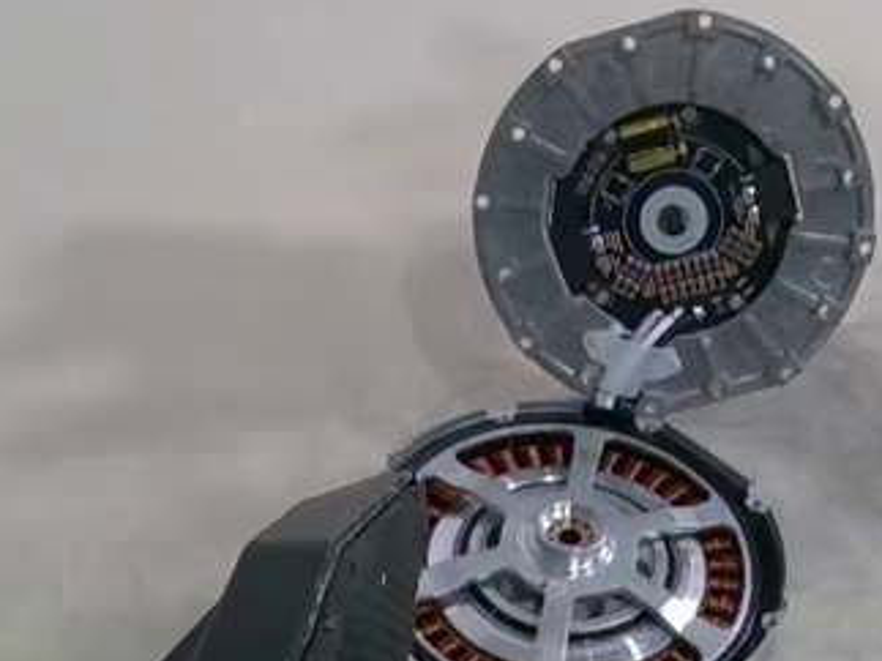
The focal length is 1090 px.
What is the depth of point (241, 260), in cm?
34.7
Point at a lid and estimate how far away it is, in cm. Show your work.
Position in the image: (675, 178)
Edges: (481, 268), (864, 158)
Apparent size = √((864 - 481)² + (268 - 158)²) = 398 px
Real size ≈ 8.8 cm
Depth = focal length × real size / apparent size = 1090 × 8.8 / 398 = 24.1 cm
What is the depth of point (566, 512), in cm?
23.1
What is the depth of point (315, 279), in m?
0.34
